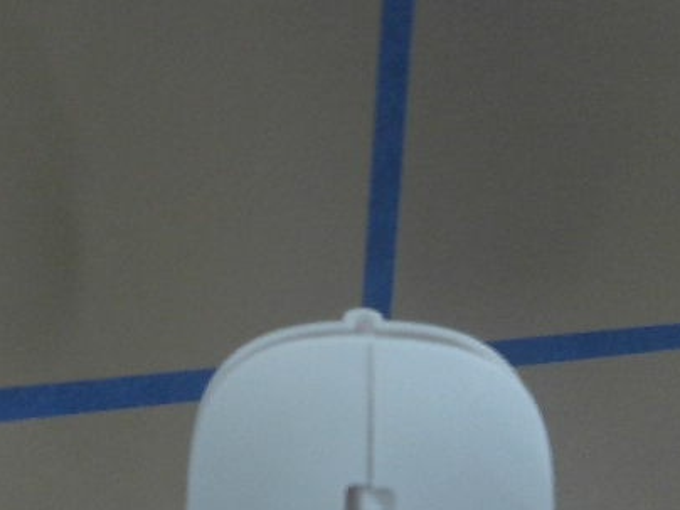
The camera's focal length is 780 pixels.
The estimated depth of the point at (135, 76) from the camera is 0.206 meters.
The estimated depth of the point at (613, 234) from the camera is 0.267 meters.
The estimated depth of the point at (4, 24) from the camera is 0.192 meters.
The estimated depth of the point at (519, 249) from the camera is 0.257 meters.
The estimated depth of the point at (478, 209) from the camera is 0.249 meters.
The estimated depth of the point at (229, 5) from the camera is 0.210 meters.
